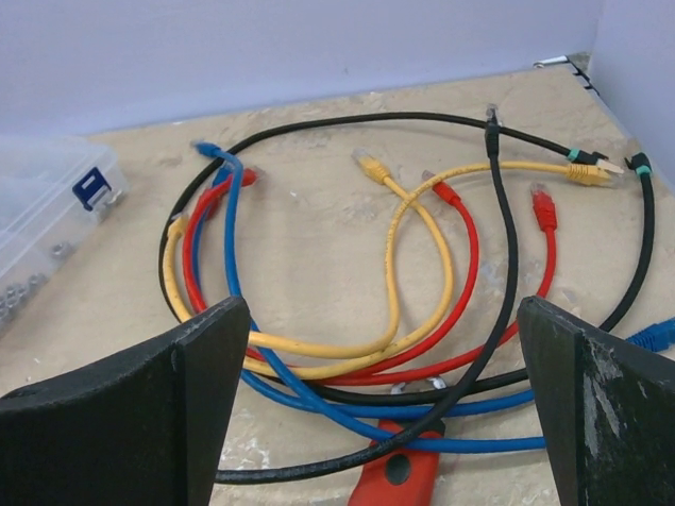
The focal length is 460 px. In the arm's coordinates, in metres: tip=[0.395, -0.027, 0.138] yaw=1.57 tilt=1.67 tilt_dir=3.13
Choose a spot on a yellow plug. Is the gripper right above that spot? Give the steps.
Yellow plug: at (374, 168)
Going straight down, the gripper lands at: (407, 475)
Error right in the image ≈ -0.016 m
Error up in the image ≈ 0.239 m
Image right, in the arm's axes = (cos(yaw), sin(yaw)) = (cos(1.57), sin(1.57)) = (0.001, 1.000)
Image up, in the arm's axes = (-sin(yaw), cos(yaw)) = (-1.000, 0.001)
Move = error right * image right + error up * image up = -0.016 * (0.001, 1.000) + 0.239 * (-1.000, 0.001) = (-0.239, -0.016) m
Target = tip + move = (0.395, -0.027) + (-0.239, -0.016) = (0.156, -0.043) m
Length of the move = sqrt((-0.239)^2 + (-0.016)^2) = 0.240 m
Lined up (within 0.02 m)? 0.240 >= 0.02, so no
